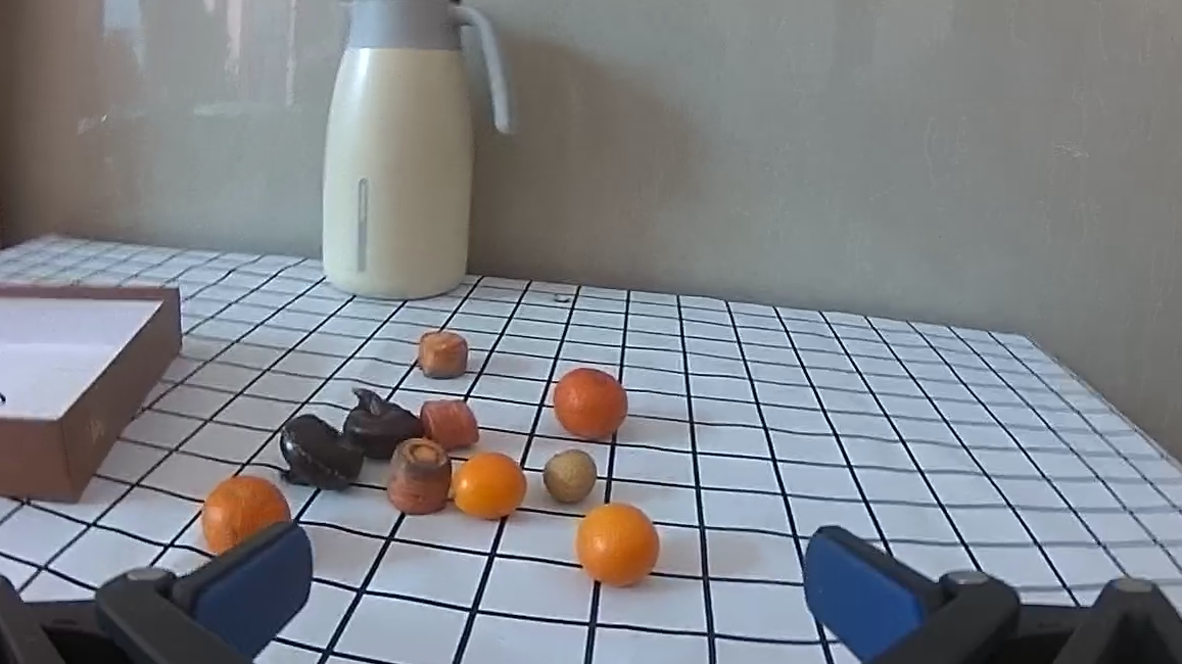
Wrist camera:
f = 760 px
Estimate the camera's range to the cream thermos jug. From the look of it, the cream thermos jug is 59.9 centimeters from the camera.
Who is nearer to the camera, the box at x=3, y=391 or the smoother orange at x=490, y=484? Between the smoother orange at x=490, y=484 and the box at x=3, y=391, the nearer to the camera turns out to be the smoother orange.
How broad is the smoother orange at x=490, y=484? To fit around the smoother orange at x=490, y=484, the fingers should spread 3.3 centimeters.
